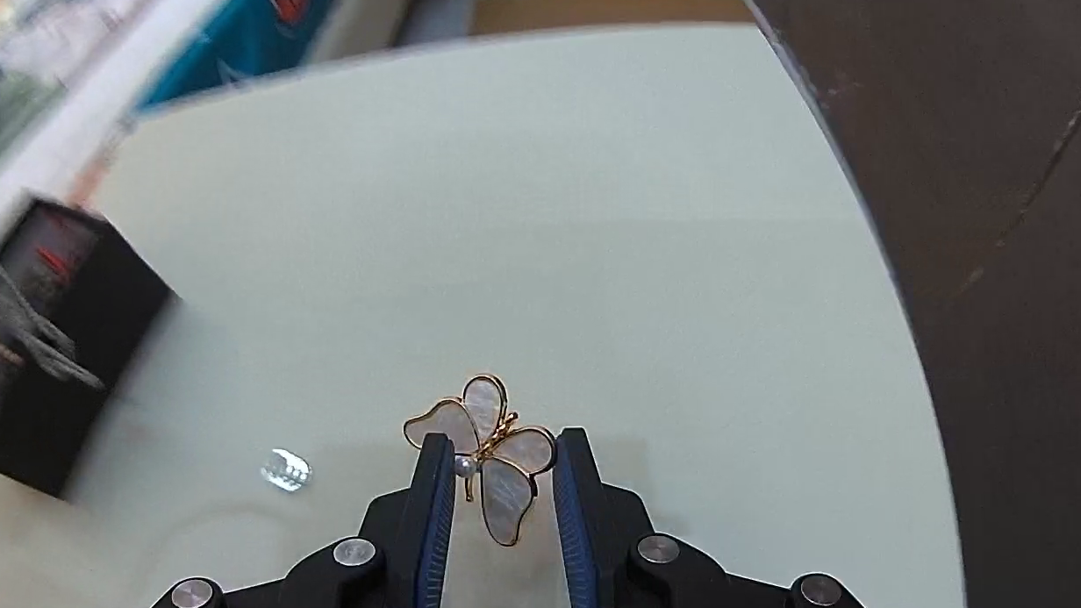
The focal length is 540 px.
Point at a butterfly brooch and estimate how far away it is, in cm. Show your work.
Position in the image: (504, 454)
Endpoints: (445, 398), (533, 500)
Span in the image = √((533 − 445)² + (500 − 398)²) = 135 px
Real span ≈ 3.7 cm
Distance = focal length × real span / span in the image = 540 × 3.7 / 135 = 14.8 cm
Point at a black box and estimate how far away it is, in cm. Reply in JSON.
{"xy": [85, 252], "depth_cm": 17.8}
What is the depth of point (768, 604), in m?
0.065
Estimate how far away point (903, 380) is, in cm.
15.8
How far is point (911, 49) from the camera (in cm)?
51.2
